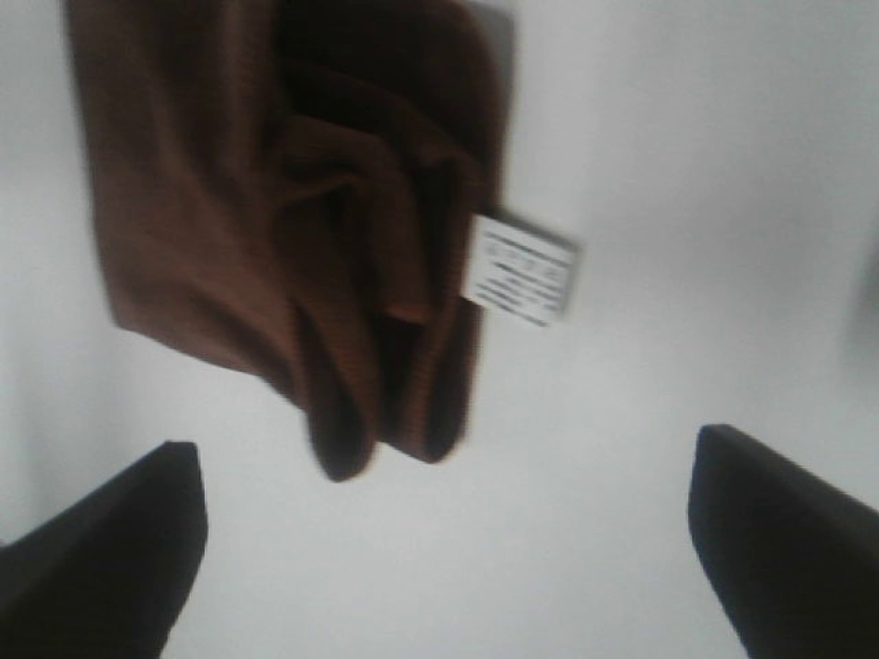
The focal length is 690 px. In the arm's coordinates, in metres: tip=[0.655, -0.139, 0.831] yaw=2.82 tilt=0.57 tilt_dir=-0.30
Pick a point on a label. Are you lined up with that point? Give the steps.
Label: pixel (519, 271)
Going straight down, the gripper lands at: (592, 334)
Offset right in the picture ≈ -0.016 m
Offset up in the picture ≈ 0.018 m
Picture right, in the arm's axes = (cos(yaw), sin(yaw)) = (cos(2.82), sin(2.82)) = (-0.949, 0.316)
Picture up, in the arm's axes = (-sin(yaw), cos(yaw)) = (-0.316, -0.949)
Move = offset right * picture right + offset up * picture up = -0.016 * (-0.949, 0.316) + 0.018 * (-0.316, -0.949) = (0.009, -0.022) m
Goal = tip + move = (0.655, -0.139) + (0.009, -0.022) = (0.664, -0.161) m
Length of the move = sqrt(0.009^2 + (-0.022)^2) = 0.024 m
Lined up (within 0.02 m)? 0.024 >= 0.02, so no
